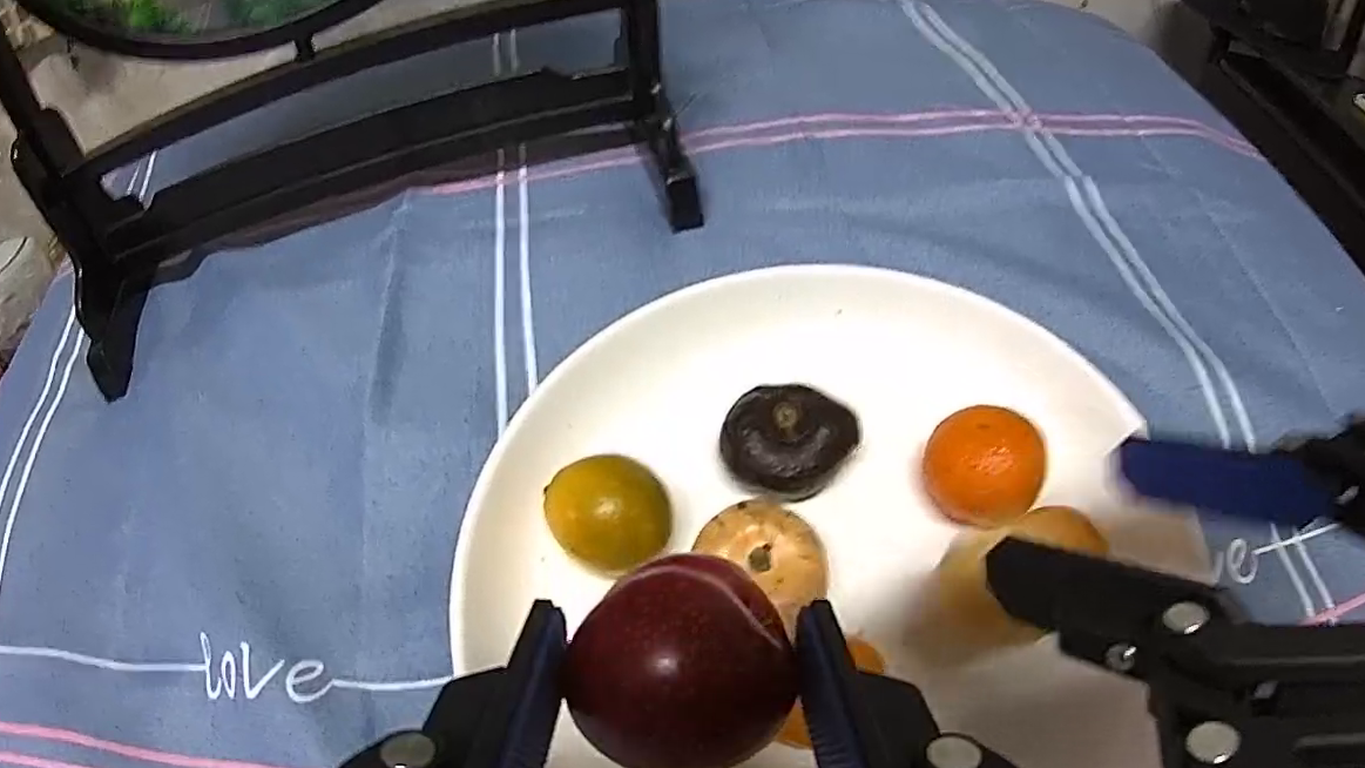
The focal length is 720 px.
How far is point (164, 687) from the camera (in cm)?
22.0
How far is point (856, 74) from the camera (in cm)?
40.8
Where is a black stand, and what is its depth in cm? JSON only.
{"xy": [126, 247], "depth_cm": 32.9}
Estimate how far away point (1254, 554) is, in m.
0.224
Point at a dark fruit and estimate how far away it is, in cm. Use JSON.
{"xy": [680, 665], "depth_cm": 10.2}
